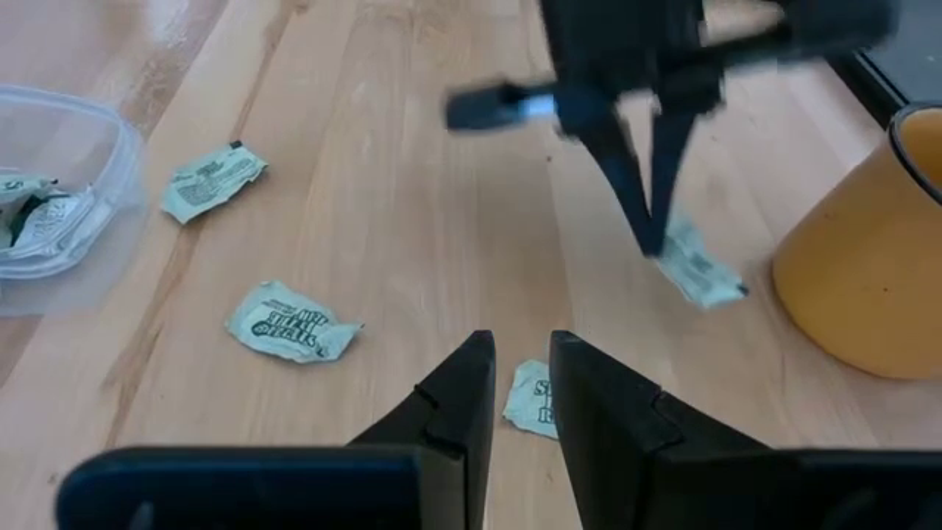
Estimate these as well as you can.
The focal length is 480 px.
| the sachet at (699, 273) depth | 22.1 centimeters. |
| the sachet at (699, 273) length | 4.1 centimeters. |
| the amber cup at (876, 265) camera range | 20.8 centimeters. |
